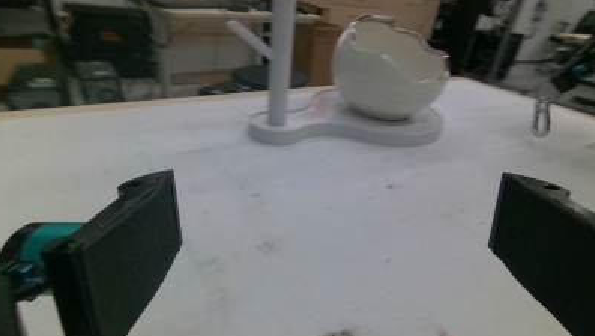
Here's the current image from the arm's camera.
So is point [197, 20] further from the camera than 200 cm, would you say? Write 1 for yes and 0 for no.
0

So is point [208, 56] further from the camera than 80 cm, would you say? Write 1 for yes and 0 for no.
1

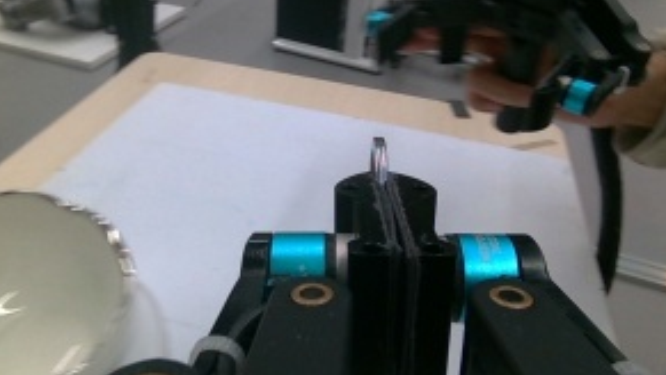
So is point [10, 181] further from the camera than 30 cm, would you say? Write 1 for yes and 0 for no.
1

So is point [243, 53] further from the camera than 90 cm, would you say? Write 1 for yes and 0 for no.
1

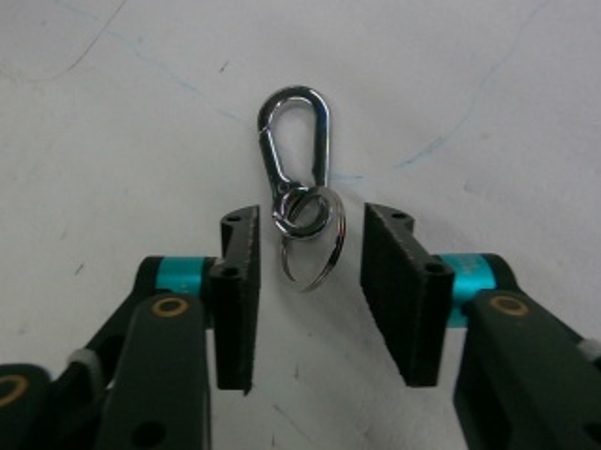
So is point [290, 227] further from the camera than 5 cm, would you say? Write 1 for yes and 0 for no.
1

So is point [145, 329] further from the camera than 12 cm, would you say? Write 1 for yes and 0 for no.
0

